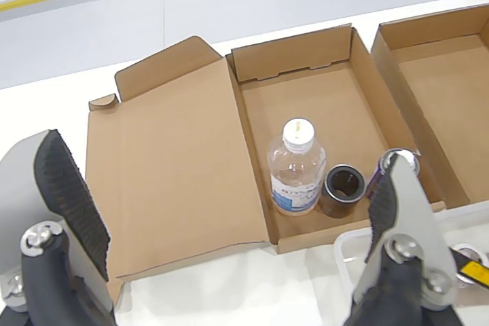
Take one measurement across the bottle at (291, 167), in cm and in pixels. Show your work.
Actual size: about 6.0 cm
Endpoints: (270, 170), (324, 163)
Size in pixels = sqrt((324 - 270)^2 + (170 - 163)^2) = 54 px
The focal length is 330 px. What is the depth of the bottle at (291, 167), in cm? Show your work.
Depth = focal length * actual size / size in pixels = 330 * 6.0 / 54 = 36.7 cm
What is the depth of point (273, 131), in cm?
52.7
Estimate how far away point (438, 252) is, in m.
0.09
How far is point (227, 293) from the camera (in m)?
0.42
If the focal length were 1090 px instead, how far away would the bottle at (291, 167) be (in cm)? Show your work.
Depth = focal length * actual size / size in pixels = 1090 * 6.0 / 54 = 121.1 cm
